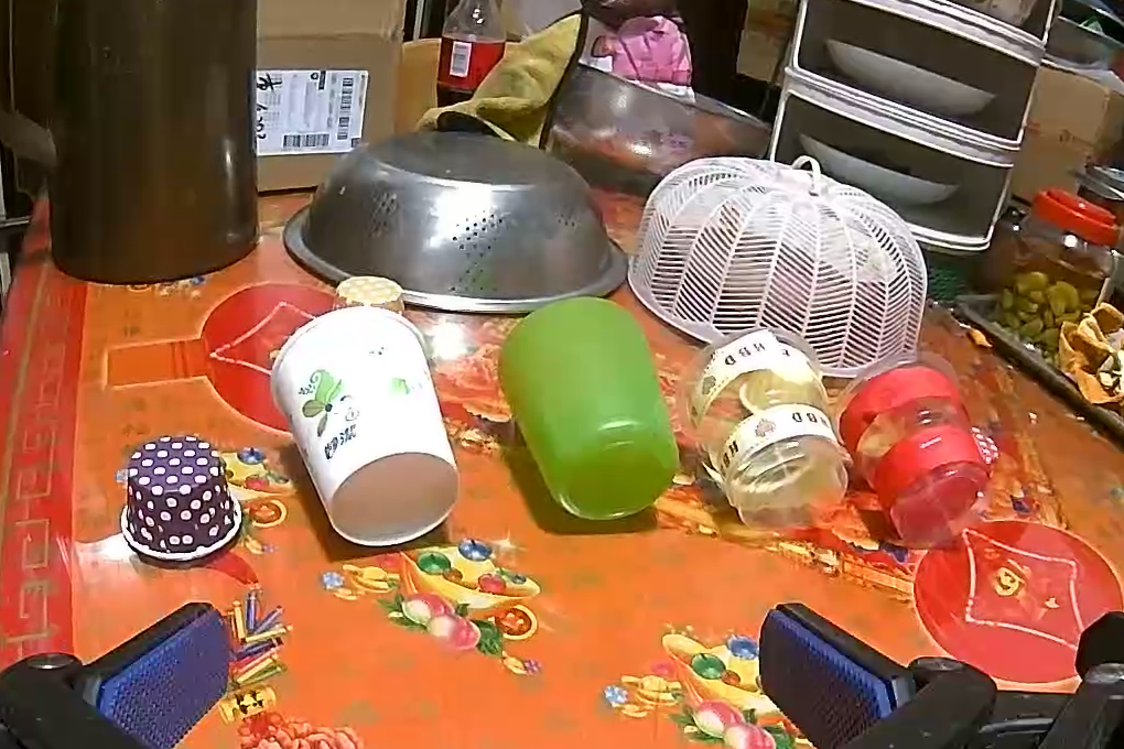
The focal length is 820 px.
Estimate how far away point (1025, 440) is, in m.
0.467
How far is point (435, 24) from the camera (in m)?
1.082
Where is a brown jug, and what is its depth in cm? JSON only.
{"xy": [141, 84], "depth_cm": 43.3}
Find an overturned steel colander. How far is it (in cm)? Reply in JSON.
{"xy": [461, 221], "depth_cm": 50.4}
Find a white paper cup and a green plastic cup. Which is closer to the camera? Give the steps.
White paper cup: pixel (364, 438), depth ≈ 28.7 cm
Green plastic cup: pixel (587, 405), depth ≈ 32.2 cm
Comparison: 28.7 < 32.2
Answer: white paper cup
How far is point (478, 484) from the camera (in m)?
0.360
